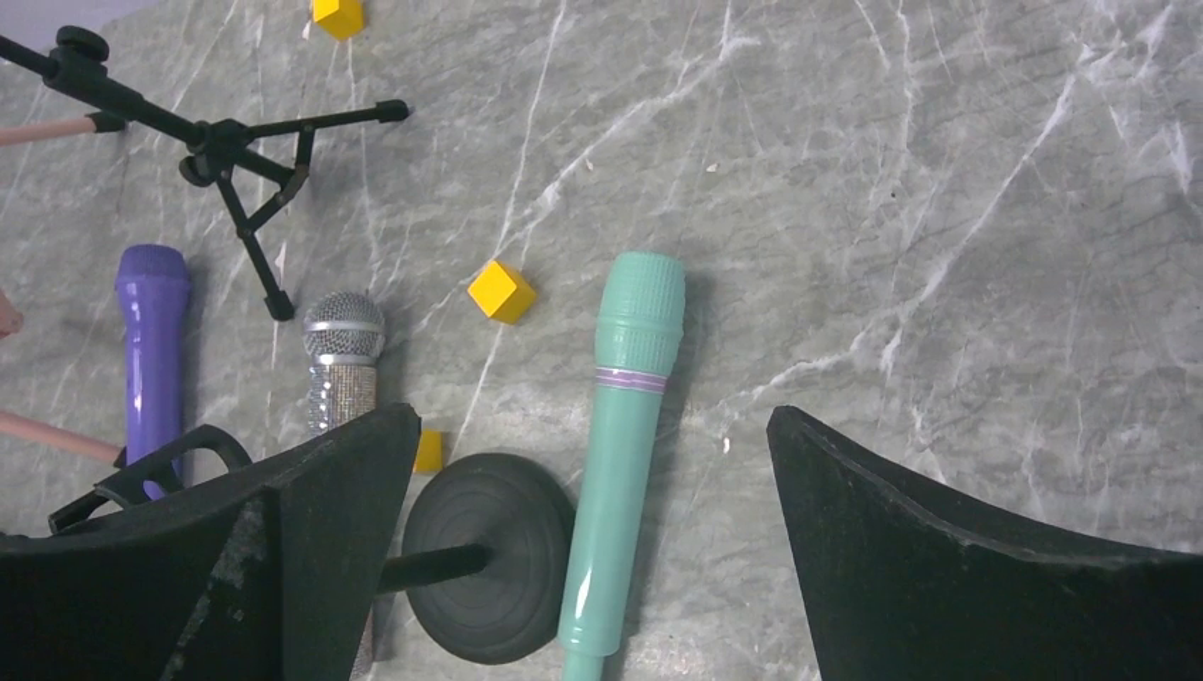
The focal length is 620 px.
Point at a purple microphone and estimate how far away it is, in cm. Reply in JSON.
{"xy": [152, 273], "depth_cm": 46.8}
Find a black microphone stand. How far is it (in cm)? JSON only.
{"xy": [73, 71], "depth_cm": 32.1}
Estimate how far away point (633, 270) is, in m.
0.310
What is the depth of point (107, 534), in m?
0.071
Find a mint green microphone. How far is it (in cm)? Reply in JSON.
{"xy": [640, 318], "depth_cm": 30.4}
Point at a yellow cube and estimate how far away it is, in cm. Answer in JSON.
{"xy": [502, 294], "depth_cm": 35.6}
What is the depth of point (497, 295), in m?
0.358
